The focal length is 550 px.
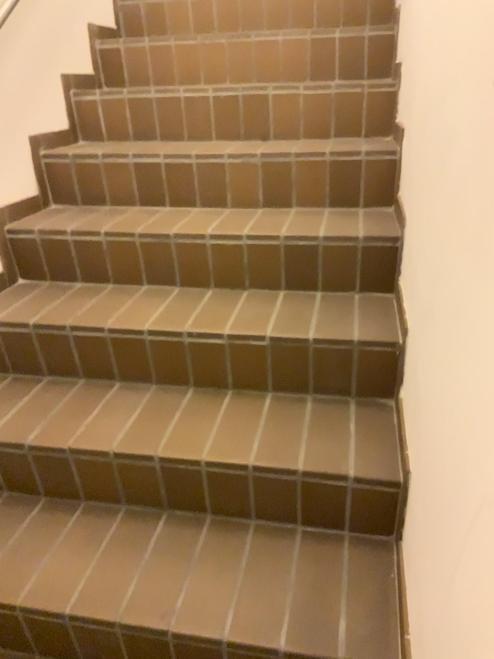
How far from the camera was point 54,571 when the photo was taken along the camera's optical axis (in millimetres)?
1165

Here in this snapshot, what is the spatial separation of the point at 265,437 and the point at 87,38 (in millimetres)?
1773

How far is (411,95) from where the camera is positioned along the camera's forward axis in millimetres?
1356

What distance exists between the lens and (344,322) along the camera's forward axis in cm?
141

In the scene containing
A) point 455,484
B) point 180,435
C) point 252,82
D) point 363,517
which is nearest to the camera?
point 455,484

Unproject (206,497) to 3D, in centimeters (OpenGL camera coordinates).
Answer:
(-9, -40, -128)

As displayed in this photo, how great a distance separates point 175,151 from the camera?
181cm

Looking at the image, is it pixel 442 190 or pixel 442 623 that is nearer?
pixel 442 623

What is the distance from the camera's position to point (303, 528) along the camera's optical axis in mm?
1243

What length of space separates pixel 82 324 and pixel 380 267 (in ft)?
2.70

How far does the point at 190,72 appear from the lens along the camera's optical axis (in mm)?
2205

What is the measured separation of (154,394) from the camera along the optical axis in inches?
58.3

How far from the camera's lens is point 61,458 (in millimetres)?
1301

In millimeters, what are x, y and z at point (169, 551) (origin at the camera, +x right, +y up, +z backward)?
(-166, -498, -1207)

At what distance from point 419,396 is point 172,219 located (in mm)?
1012

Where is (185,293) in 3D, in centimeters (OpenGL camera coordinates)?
(-18, 8, -161)

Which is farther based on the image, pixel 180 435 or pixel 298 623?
pixel 180 435

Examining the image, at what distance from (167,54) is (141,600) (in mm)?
1964

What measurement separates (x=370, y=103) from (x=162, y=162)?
0.74 metres

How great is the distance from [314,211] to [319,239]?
0.19 meters

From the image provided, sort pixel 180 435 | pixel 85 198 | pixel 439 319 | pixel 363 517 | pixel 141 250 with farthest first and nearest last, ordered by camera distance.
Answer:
1. pixel 85 198
2. pixel 141 250
3. pixel 180 435
4. pixel 363 517
5. pixel 439 319

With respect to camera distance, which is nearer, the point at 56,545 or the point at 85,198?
the point at 56,545

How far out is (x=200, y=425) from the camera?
134 cm
